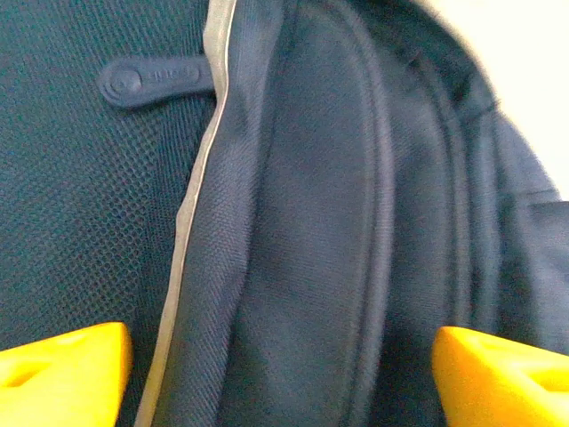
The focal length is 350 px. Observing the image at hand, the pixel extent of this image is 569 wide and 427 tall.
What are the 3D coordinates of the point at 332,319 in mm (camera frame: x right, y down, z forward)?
(14, 28, 94)

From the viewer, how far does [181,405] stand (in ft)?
0.272

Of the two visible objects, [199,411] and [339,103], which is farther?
[339,103]

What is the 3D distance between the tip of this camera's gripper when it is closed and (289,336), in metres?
0.003

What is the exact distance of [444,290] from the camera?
103mm

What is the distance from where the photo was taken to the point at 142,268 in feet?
0.315

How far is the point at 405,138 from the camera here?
11.6 cm

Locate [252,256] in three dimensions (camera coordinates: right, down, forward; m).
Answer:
(-0.008, 0.012, 0.102)

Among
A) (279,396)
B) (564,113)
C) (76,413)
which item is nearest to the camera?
(76,413)

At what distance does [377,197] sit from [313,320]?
38 millimetres

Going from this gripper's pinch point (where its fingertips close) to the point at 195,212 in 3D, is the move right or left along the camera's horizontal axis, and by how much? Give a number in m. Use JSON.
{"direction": "left", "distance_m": 0.023}

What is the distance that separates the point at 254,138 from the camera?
0.102m

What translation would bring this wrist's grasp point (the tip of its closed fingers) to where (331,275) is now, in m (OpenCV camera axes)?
(0.014, -0.018, 0.003)

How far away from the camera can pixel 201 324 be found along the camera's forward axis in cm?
8.7

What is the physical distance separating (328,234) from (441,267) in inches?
1.45

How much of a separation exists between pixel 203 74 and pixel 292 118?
2.9 cm

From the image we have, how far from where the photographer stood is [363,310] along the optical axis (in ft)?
0.302

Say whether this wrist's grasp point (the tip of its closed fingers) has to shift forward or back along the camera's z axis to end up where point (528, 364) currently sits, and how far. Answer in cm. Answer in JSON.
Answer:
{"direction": "back", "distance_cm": 2.4}

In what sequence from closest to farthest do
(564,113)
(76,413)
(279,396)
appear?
(76,413), (279,396), (564,113)

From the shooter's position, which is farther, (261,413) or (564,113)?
(564,113)

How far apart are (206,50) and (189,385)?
0.302 ft

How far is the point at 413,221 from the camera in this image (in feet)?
0.363

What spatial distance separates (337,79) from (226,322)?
0.257 feet

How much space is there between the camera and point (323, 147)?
0.346 ft

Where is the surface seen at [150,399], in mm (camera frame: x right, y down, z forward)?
(-32, 46, 87)

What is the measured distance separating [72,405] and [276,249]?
5.9cm

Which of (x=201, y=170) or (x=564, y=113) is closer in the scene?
(x=201, y=170)
